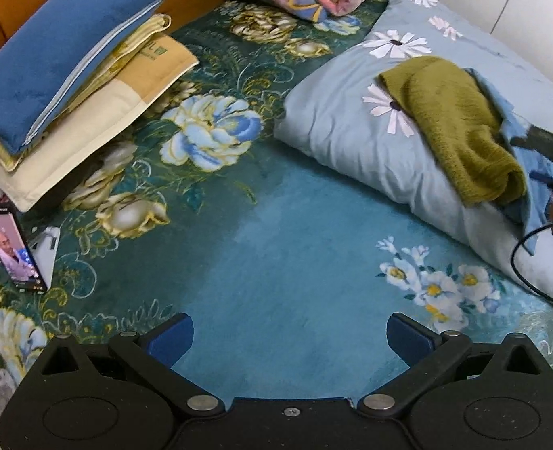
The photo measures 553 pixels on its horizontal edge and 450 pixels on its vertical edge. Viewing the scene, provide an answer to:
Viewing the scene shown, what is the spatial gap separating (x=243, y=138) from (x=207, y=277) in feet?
0.877

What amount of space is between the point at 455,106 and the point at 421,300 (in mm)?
380

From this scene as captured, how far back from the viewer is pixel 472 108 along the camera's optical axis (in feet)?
1.554

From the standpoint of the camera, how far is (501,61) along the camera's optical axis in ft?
2.417

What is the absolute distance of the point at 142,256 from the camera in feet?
1.413

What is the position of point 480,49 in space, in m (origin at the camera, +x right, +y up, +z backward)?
(0.715, 0.647, -0.751)

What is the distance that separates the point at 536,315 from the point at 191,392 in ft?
2.030

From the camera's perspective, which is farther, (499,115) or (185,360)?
(499,115)

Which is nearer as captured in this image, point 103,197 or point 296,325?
point 296,325

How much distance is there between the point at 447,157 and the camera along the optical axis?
426 mm

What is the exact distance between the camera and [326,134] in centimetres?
45.9

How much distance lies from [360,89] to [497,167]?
0.978 ft

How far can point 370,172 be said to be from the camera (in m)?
0.454

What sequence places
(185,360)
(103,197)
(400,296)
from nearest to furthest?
1. (185,360)
2. (400,296)
3. (103,197)

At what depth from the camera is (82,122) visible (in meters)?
0.406

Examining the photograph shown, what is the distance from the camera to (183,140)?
53.5 centimetres

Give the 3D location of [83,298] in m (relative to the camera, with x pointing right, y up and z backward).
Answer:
(-0.305, -0.110, -0.389)

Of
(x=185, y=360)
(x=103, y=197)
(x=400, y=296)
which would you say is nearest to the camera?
(x=185, y=360)

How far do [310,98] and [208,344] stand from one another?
1.377 feet

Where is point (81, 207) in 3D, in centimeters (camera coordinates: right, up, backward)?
(-35.4, 3.6, -46.0)

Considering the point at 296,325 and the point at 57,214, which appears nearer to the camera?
the point at 296,325

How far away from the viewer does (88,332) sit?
1.197 feet

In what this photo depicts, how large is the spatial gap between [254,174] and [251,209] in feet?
0.223
